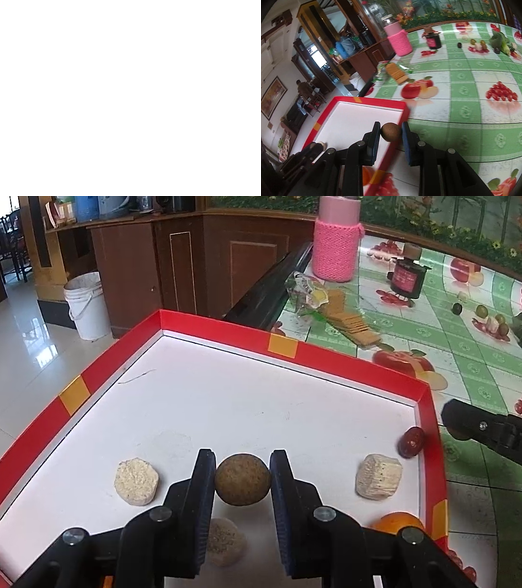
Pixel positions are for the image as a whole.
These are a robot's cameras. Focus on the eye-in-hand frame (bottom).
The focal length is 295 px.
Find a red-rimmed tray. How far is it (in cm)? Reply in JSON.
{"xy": [293, 345], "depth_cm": 24.7}
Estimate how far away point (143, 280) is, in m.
1.380
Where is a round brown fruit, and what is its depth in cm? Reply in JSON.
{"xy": [243, 478], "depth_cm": 10.7}
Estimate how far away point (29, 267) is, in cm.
293.3
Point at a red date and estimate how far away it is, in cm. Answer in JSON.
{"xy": [410, 441], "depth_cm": 18.5}
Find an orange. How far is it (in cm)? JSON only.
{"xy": [397, 522], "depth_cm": 12.8}
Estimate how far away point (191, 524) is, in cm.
7.5
